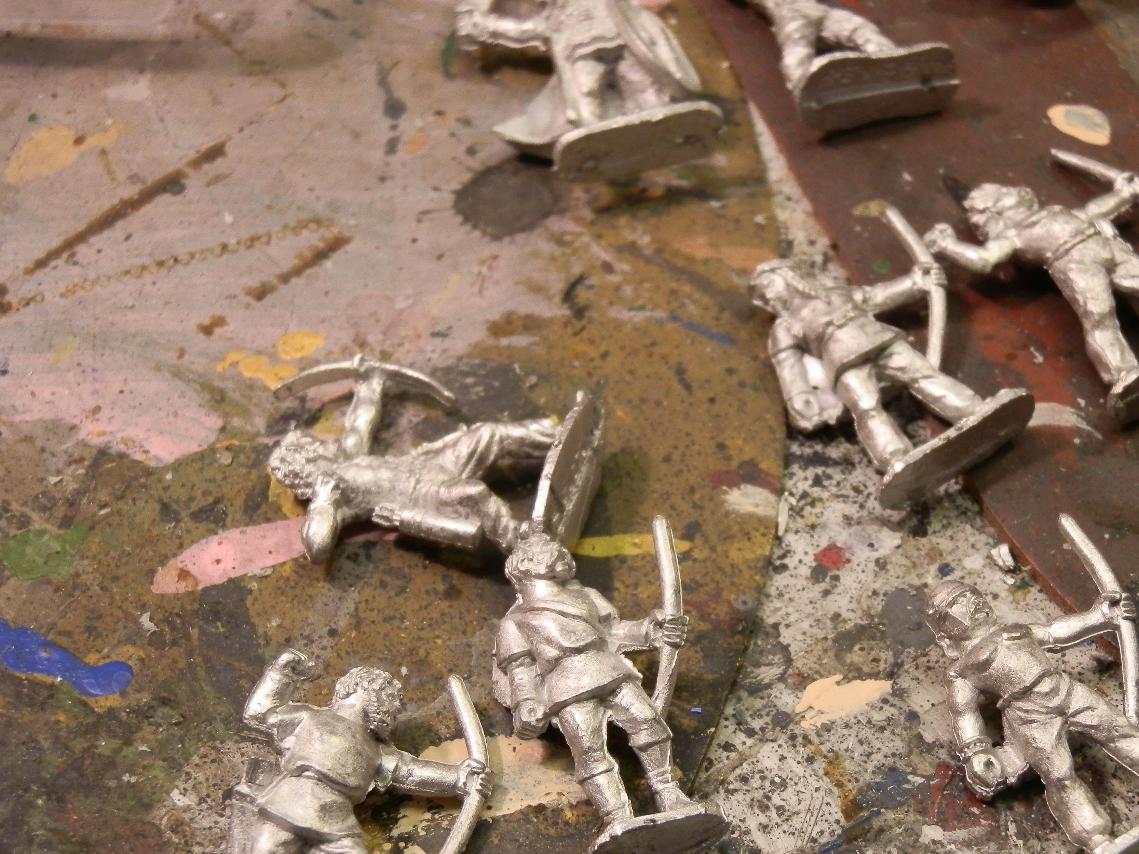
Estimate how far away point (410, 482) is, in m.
0.205
